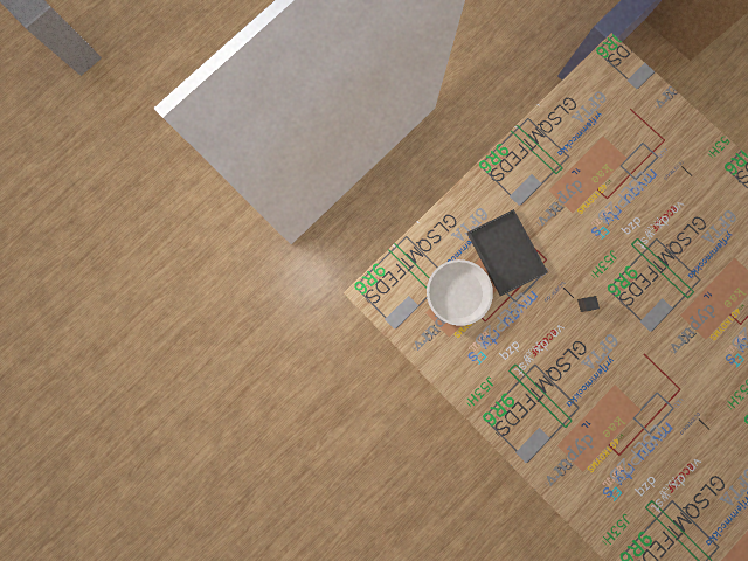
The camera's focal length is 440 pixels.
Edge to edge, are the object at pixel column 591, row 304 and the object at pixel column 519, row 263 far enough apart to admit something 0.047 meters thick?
yep

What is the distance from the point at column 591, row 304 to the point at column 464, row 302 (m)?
0.232 meters

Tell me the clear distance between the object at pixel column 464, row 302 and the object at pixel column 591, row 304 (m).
0.168 meters

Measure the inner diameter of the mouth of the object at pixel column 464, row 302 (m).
0.113 meters

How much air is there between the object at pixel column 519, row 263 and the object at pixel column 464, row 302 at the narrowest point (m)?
0.013 meters

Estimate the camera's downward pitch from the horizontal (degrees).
84 degrees

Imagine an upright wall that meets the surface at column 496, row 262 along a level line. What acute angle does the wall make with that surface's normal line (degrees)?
1 degree

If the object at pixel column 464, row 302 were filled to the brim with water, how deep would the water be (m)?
0.020 meters

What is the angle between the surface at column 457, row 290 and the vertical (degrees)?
90 degrees

